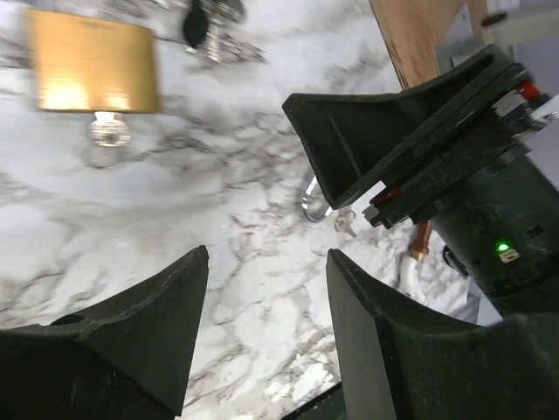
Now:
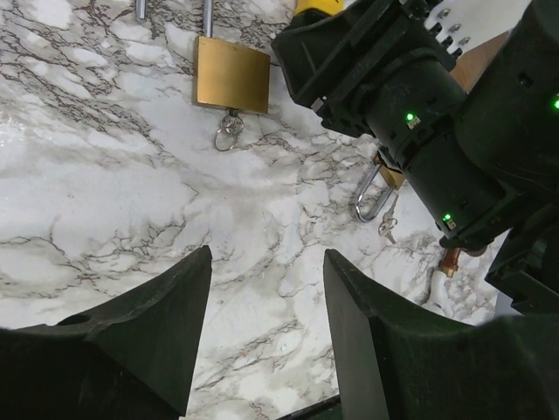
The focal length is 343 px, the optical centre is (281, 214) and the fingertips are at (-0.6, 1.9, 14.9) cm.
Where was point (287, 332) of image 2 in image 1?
[231, 360]
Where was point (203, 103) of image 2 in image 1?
[61, 109]
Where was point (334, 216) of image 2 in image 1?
[276, 221]
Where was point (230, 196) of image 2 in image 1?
[126, 223]
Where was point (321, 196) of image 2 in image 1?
[256, 201]
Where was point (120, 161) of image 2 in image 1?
out of view
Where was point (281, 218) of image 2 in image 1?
[205, 236]
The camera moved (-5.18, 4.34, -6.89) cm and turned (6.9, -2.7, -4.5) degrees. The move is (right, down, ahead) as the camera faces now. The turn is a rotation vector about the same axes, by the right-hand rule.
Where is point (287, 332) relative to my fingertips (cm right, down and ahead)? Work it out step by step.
In image 1: (231, 360)
Lens distortion: small
Corrected for the turn = (231, 360) rotated by (-6.9, 2.7, 4.5) degrees = (231, 406)
Shift in y = 406 - 332 = 74 px
Pixels from centre = 406 - 214 = 192 px
Depth = (focal length · move down - pixels from centre · move ahead) / shift = (343 · 4.34 - 192 · (-6.89)) / 74 = (1488.62 - (-1322.88)) / 74 = 2811.5 / 74 = 38.0 cm
Right of the camera = (x - centre x) · depth / focal length = (287 - 281) · 38.0 / 343 = 0.7 cm
Down from the camera = (y - centre y) · depth / focal length = (332 - 214) · 38.0 / 343 = 13.1 cm
From the fingertips = (right, down, depth) - fingertips = (0.7, 13.1, 38.0) - (-0.6, 1.9, 14.9) = (1.3, 11.2, 23.1) cm
Is that point where the fingertips would close? no
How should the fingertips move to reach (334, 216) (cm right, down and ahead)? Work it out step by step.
In image 1: (276, 221)
Lens distortion: small
Corrected for the turn = (276, 221) rotated by (-6.9, 2.7, 4.5) degrees = (290, 263)
Shift in y = 263 - 216 = 47 px
Pixels from centre = 263 - 214 = 49 px
Depth = (focal length · move down - pixels from centre · move ahead) / shift = (343 · 4.34 - 49 · (-6.89)) / 47 = (1488.62 - (-337.61)) / 47 = 1826.23 / 47 = 38.9 cm
Right of the camera = (x - centre x) · depth / focal length = (334 - 281) · 38.9 / 343 = 6.0 cm
Down from the camera = (y - centre y) · depth / focal length = (216 - 214) · 38.9 / 343 = 0.2 cm
From the fingertips = (right, down, depth) - fingertips = (6.0, 0.2, 38.9) - (-0.6, 1.9, 14.9) = (6.6, -1.7, 24.0) cm
Is that point where the fingertips would close? no
